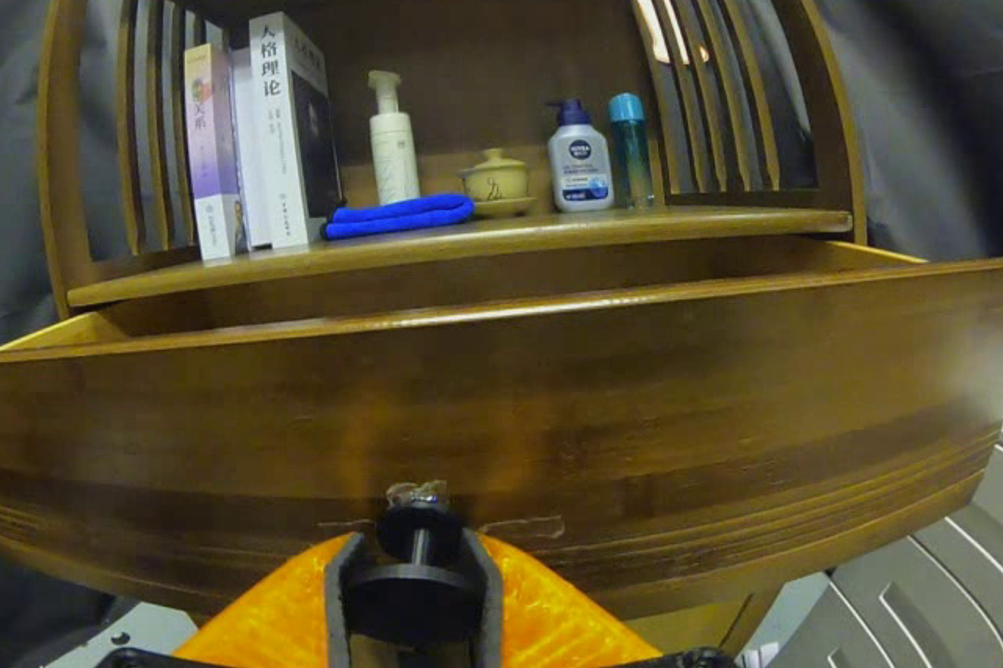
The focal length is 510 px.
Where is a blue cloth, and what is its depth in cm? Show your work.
Position in the image: (422, 212)
Opposite edges: (326, 224), (472, 206)
Size in pixels = √((472 − 326)² + (224 − 206)²) = 147 px
True size ≈ 13.7 cm
Distance = focal length × true size / size in pixels = 510 × 13.7 / 147 = 47.5 cm
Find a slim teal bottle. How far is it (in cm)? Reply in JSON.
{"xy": [624, 107], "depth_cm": 46.6}
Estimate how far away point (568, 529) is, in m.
0.14
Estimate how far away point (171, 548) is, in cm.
15.8
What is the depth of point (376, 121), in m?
0.50
